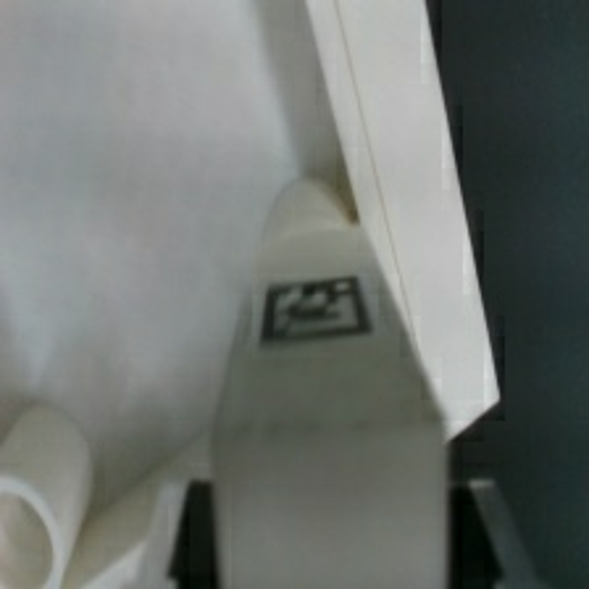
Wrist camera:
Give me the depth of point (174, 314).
15.4 centimetres
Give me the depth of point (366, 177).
11.9 centimetres
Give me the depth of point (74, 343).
15.6 centimetres
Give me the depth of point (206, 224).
14.7 centimetres
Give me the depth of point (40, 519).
16.4 centimetres
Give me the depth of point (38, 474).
14.3 centimetres
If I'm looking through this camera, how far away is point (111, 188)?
14.4 centimetres
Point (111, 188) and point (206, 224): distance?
3.3 centimetres
